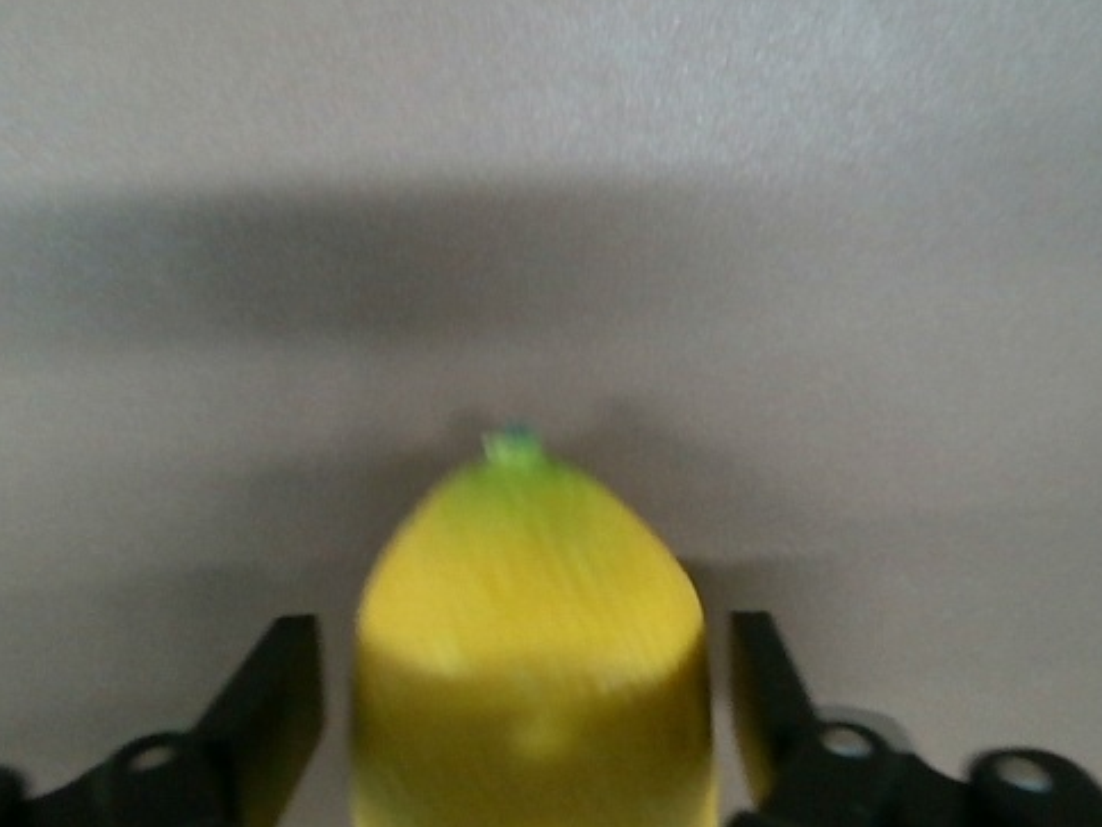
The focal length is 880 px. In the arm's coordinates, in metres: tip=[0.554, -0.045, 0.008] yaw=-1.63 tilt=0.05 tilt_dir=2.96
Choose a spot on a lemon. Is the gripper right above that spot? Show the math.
Lemon: at (529, 702)
Spot straight below the gripper: (525, 641)
Gap right in the picture ~ 0.002 m
Gap up in the picture ~ 0.012 m, ignoring height (the point only appears below the landing spot because of the viewpoint)
Picture right, in the arm's axes = (cos(yaw), sin(yaw)) = (cos(-1.63), sin(-1.63)) = (-0.059, -0.998)
Picture up, in the arm's axes = (-sin(yaw), cos(yaw)) = (0.998, -0.059)
Move = gap right * picture right + gap up * picture up = 0.002 * (-0.059, -0.998) + 0.012 * (0.998, -0.059) = (0.012, -0.003) m
Goal = tip + move = (0.554, -0.045) + (0.012, -0.003) = (0.566, -0.048) m
Length of the move = sqrt(0.012**2 + (-0.003)**2) = 0.012 m
Lined up (within 0.02 m)? 0.012 < 0.02, so yes
